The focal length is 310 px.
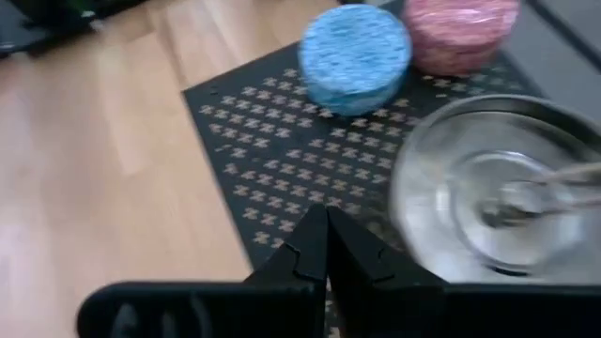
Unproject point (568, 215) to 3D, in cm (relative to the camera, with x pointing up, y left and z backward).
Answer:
(-2.4, -13.6, -15.2)

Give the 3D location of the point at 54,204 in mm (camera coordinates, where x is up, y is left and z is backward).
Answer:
(-40, 276, -340)

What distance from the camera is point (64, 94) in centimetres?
38.9

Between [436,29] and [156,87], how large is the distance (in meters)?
0.335

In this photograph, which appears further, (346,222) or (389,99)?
(389,99)

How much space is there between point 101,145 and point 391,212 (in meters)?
0.347

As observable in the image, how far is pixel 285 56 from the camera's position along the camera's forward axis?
0.219 meters

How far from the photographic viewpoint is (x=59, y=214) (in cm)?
33.6

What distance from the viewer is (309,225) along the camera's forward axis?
0.087 metres

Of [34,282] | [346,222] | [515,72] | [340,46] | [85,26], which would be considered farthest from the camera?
[85,26]

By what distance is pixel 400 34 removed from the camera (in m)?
0.173

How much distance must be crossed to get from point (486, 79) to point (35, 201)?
0.459 m

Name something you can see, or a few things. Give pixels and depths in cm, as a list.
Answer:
- shiny silver holder (488,203): 15.8 cm

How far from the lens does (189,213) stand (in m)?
0.327

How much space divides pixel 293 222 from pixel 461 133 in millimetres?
108

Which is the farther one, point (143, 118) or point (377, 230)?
point (143, 118)

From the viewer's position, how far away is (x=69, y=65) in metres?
0.405

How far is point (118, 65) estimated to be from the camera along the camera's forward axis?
15.72 inches
